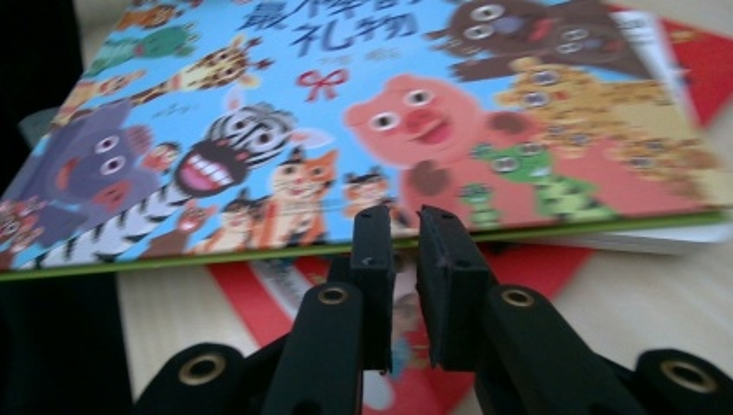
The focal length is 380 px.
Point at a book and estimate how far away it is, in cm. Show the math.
Position in the image: (263, 116)
Edge pixels: (41, 144), (668, 95)
Apparent size = √((668 - 41)² + (144 - 95)²) = 629 px
Actual size ≈ 24.7 cm
Depth = focal length · actual size / apparent size = 380 · 24.7 / 629 = 14.9 cm
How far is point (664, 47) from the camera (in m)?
0.171
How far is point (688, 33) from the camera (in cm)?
17.8
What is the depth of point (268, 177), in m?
0.124
